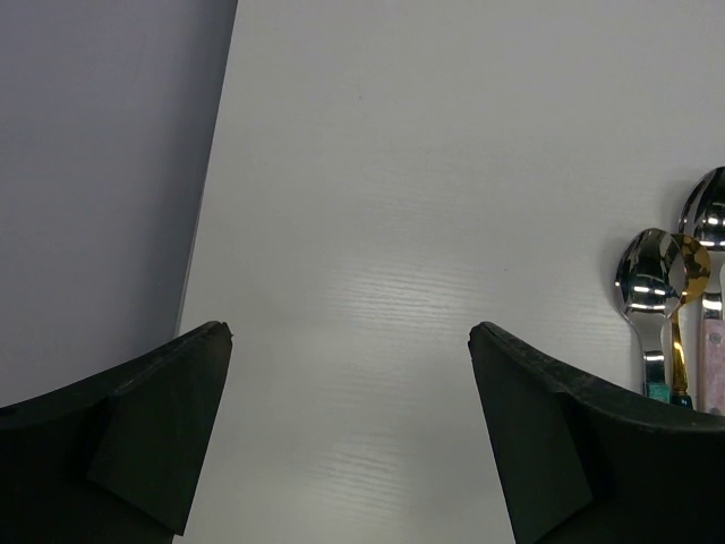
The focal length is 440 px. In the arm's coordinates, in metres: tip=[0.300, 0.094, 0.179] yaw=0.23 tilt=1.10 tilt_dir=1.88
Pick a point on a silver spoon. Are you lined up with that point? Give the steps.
Silver spoon: pixel (704, 212)
Going straight down, the gripper lands at: (394, 347)
Error right in the picture ≈ 0.196 m
Error up in the picture ≈ 0.080 m
Picture right, in the arm's axes = (cos(yaw), sin(yaw)) = (cos(0.23), sin(0.23)) = (0.974, 0.228)
Picture up, in the arm's axes = (-sin(yaw), cos(yaw)) = (-0.228, 0.974)
Move = error right * picture right + error up * picture up = 0.196 * (0.974, 0.228) + 0.080 * (-0.228, 0.974) = (0.173, 0.123) m
Target = tip + move = (0.300, 0.094) + (0.173, 0.123) = (0.473, 0.217) m
Distance to move = sqrt(0.173^2 + 0.123^2) = 0.212 m
Lined up (within 0.02 m)? 0.212 >= 0.02, so no
